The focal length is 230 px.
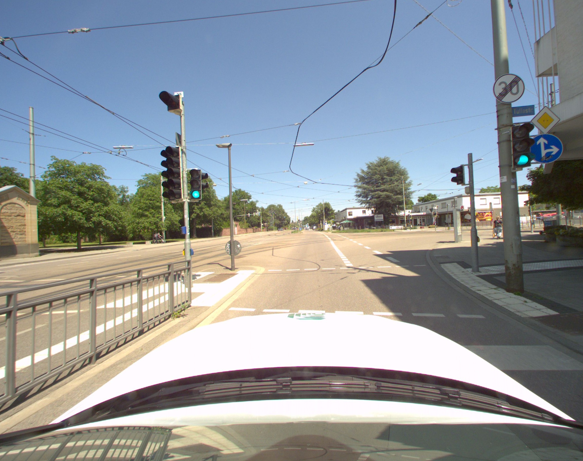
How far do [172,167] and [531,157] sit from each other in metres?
8.12

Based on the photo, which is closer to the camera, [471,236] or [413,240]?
[471,236]

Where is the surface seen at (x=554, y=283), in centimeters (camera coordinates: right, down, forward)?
(575, 114, 479)

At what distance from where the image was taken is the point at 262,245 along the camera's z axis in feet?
68.8

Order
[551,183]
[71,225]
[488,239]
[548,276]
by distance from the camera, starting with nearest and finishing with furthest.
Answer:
[548,276] → [551,183] → [488,239] → [71,225]

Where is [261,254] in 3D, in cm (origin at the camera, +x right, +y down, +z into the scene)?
(-171, 138, 1393)

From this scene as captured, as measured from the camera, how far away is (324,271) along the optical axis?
26.1ft

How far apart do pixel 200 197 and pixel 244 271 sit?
3.06m

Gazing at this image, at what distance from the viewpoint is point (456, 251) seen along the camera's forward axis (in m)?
10.9

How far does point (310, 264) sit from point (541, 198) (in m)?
11.8

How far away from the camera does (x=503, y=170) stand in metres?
4.57

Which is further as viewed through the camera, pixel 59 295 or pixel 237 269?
pixel 237 269

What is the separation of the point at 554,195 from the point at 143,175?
55548 mm

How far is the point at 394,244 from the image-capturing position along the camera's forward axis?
16489 millimetres

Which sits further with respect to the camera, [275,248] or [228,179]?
[275,248]

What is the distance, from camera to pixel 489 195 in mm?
47810

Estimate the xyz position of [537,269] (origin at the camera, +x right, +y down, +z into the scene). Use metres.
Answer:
(6.66, 1.04, 5.97)

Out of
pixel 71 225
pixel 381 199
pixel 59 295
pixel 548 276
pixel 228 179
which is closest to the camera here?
pixel 548 276

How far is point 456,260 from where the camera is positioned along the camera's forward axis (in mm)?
8465

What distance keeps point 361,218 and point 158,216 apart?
173 ft

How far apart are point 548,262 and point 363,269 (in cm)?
549

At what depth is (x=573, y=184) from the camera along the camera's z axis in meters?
9.65

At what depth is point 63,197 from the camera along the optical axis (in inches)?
897
